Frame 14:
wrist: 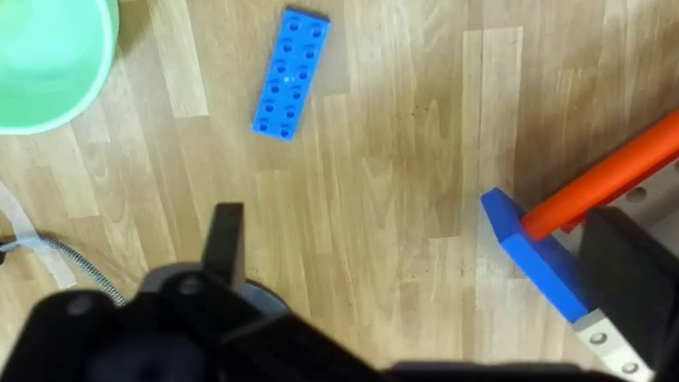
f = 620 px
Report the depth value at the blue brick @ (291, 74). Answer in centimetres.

43.5

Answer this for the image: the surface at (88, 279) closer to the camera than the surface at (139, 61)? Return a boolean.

False

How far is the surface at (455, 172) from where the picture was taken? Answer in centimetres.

49.7

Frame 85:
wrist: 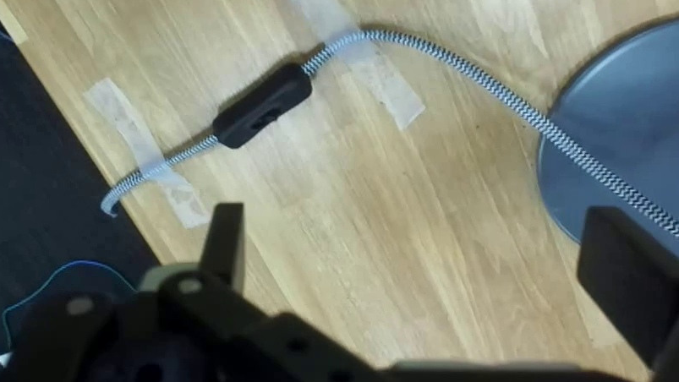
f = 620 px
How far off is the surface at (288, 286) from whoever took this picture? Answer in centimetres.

40.7

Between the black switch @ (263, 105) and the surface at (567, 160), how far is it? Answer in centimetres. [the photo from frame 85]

16.6

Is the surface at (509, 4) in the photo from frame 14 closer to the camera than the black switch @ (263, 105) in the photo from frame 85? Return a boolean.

False

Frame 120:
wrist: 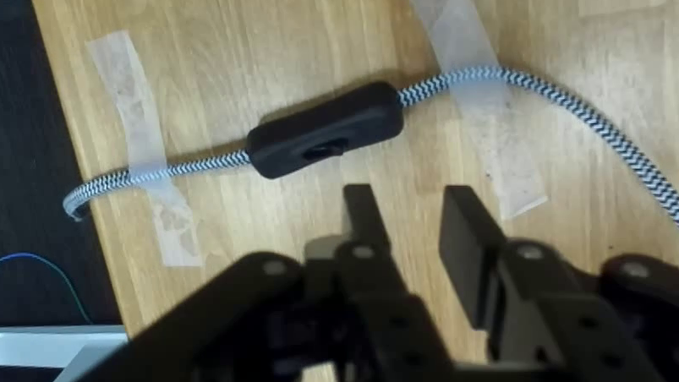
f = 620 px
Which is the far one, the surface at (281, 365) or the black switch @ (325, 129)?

black switch @ (325, 129)

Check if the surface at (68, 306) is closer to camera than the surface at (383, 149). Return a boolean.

False

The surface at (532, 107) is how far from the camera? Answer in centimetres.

22.7

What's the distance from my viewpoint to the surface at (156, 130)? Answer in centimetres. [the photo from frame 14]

46.7

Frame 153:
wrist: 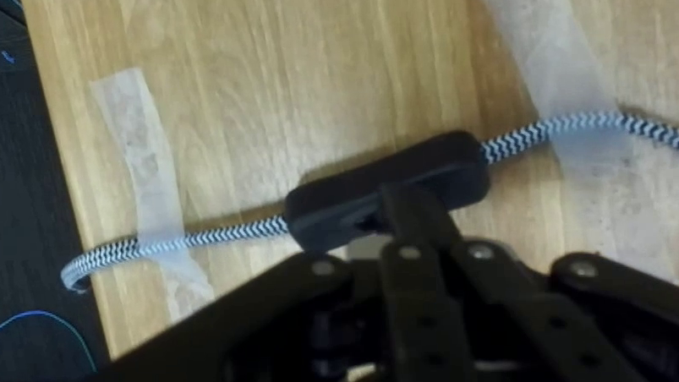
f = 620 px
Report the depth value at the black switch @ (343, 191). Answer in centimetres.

17.7

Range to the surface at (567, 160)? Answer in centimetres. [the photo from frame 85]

34.3

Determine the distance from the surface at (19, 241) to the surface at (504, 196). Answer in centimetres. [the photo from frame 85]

121.9

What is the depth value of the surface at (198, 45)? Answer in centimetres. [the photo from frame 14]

43.1

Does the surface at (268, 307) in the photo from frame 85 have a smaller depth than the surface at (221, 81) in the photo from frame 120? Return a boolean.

False

